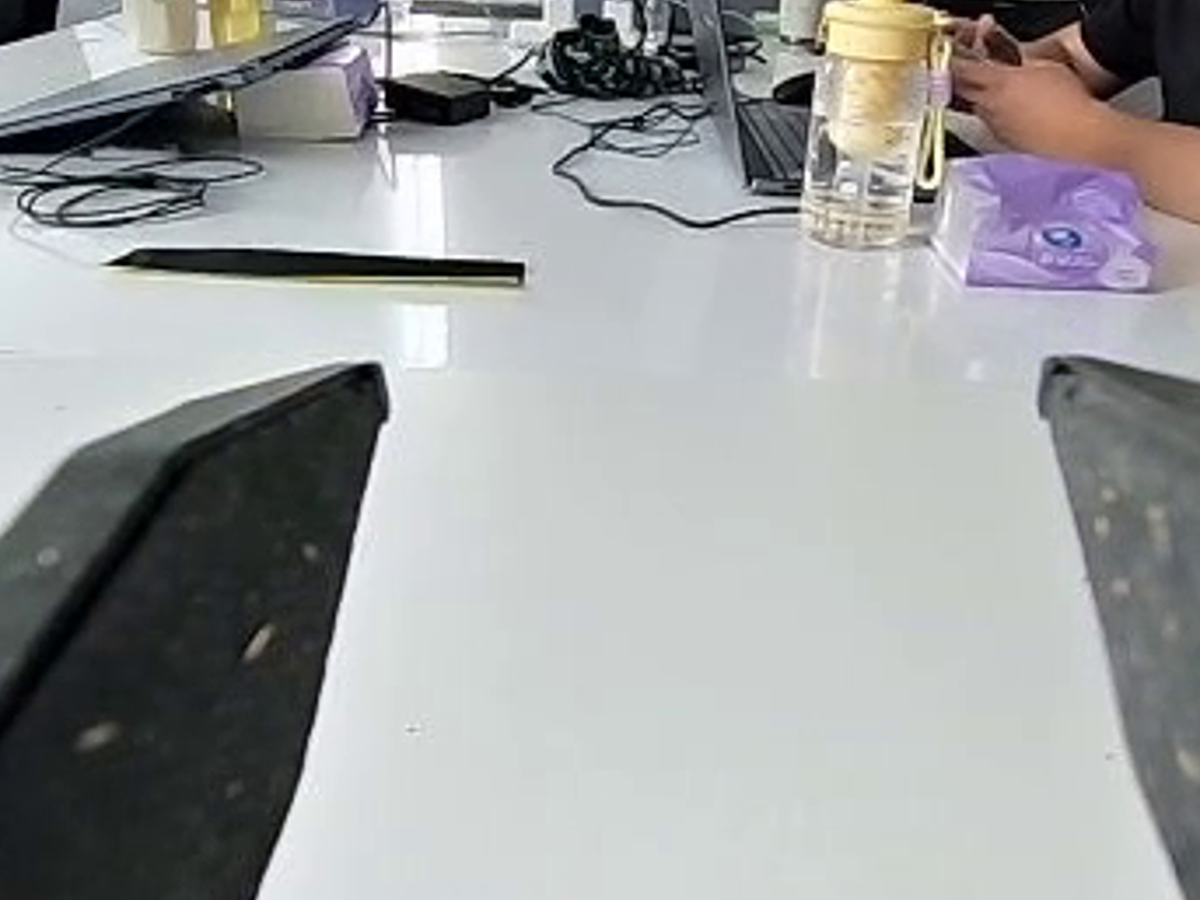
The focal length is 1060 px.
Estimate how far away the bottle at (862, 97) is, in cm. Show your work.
Physical span: about 8.2 cm
Endpoints: (816, 93), (941, 105)
Apparent span = sqrt((941 - 816)^2 + (105 - 93)^2) = 126 px
Distance = focal length * physical span / apparent span = 1060 * 8.2 / 126 = 69.0 cm
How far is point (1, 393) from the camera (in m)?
0.434
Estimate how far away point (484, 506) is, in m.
0.387
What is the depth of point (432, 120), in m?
0.941
